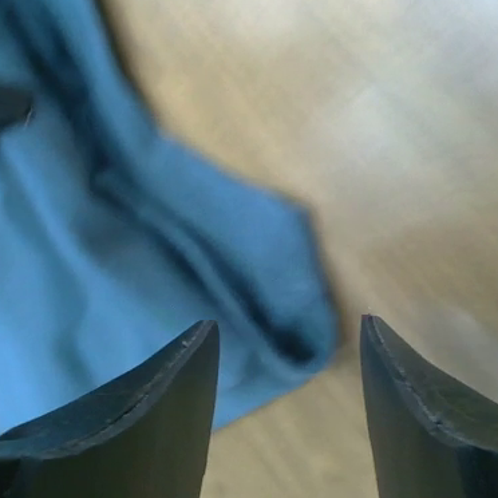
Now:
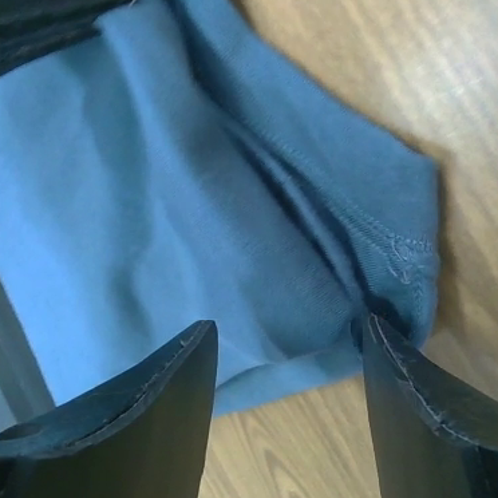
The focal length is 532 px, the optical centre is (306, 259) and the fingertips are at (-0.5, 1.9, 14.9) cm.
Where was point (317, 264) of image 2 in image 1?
[216, 315]
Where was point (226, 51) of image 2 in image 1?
[139, 148]
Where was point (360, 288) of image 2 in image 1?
[258, 326]
